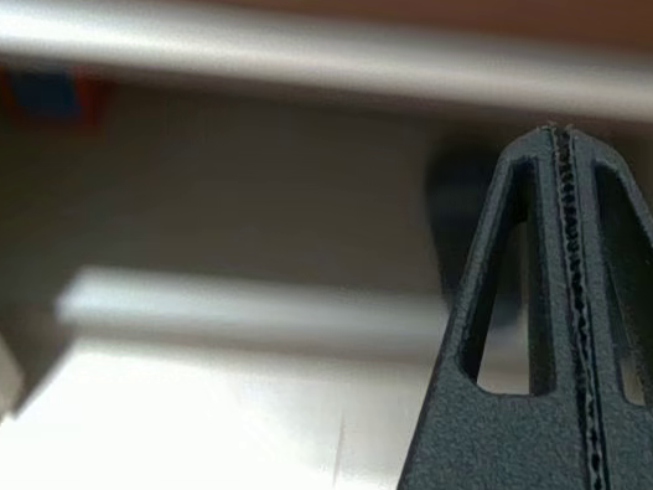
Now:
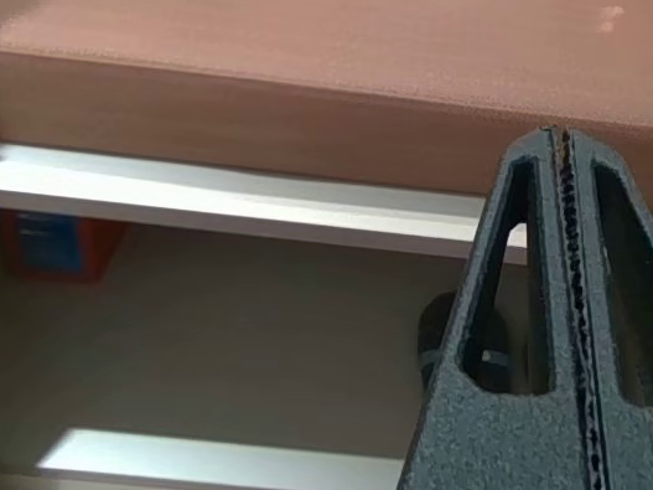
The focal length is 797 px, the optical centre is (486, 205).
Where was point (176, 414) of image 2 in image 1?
[185, 259]
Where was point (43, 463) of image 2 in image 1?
[59, 299]
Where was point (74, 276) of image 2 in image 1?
[72, 120]
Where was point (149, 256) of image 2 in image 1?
[147, 99]
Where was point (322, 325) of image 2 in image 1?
[327, 170]
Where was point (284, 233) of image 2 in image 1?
[281, 85]
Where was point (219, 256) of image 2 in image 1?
[219, 98]
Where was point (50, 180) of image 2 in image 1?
[30, 28]
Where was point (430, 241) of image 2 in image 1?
[434, 93]
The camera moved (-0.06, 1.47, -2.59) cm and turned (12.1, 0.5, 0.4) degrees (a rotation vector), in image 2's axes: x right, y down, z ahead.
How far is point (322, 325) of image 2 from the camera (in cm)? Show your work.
Match in image 1: (327, 170)
Lens distortion: small
Without the rotation = (327, 170) rotated by (-12.1, -0.5, -0.4) degrees = (318, 341)
Disparity in y = 341 - 325 = 16 px
Pixels from centre = 341 - 205 = 136 px
Depth = (focal length · move down - pixels from centre · move ahead) / disparity = (797 · 1.47 - 136 · (-2.59)) / 16 = (1171.59 - (-352.24)) / 16 = 1523.83 / 16 = 95.2 cm
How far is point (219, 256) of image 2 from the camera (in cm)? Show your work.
Match in image 1: (219, 98)
Lens distortion: small
Without the rotation = (219, 98) rotated by (-12.1, -0.5, -0.4) degrees = (213, 269)
Disparity in y = 269 - 256 = 13 px
Pixels from centre = 269 - 205 = 64 px
Depth = (focal length · move down - pixels from centre · move ahead) / disparity = (797 · 1.47 - 64 · (-2.59)) / 13 = (1171.59 - (-165.76)) / 13 = 1337.35 / 13 = 102.9 cm
